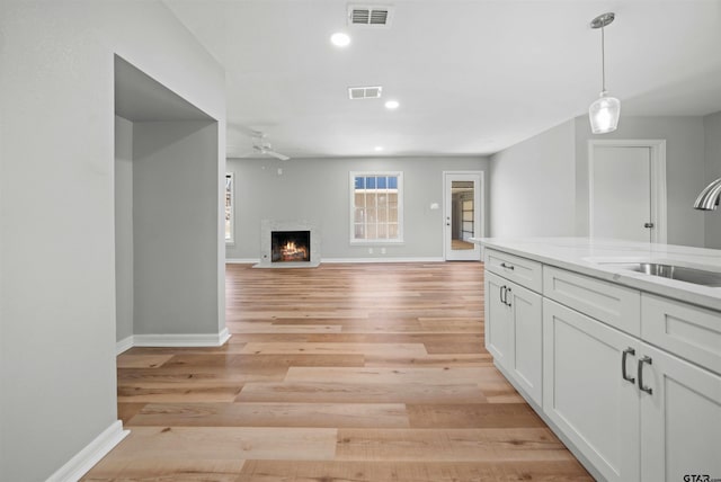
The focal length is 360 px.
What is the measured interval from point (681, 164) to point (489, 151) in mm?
3146

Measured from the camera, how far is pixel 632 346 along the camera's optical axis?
1.10 meters

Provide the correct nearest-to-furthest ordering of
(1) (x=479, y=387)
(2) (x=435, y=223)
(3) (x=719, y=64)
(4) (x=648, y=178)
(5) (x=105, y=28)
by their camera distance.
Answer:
(5) (x=105, y=28), (1) (x=479, y=387), (3) (x=719, y=64), (4) (x=648, y=178), (2) (x=435, y=223)

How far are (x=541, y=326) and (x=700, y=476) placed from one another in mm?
796

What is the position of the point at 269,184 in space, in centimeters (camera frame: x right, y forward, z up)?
(-205, 802, 129)

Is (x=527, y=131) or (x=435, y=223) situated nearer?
(x=527, y=131)

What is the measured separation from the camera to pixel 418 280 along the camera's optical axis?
227 inches

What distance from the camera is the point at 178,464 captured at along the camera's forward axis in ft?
4.86

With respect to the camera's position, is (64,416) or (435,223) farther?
(435,223)

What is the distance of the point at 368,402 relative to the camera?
1962mm

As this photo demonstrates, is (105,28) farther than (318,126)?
No

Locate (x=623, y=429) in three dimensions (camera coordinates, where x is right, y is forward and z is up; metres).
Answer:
(0.85, 1.14, -0.61)

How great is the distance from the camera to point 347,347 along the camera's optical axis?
281cm

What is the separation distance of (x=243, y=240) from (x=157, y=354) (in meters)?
5.56

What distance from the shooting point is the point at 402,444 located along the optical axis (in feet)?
5.26

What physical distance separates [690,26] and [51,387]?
4.31 m

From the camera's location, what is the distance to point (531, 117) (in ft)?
16.0

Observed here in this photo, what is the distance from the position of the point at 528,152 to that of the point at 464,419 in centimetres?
560

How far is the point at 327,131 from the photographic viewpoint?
5.58m

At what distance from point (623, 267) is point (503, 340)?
0.83m

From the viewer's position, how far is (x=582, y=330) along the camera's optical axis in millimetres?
1355

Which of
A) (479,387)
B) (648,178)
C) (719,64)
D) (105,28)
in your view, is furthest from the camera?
(648,178)

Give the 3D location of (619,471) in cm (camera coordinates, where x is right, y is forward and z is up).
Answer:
(85, 117, -76)
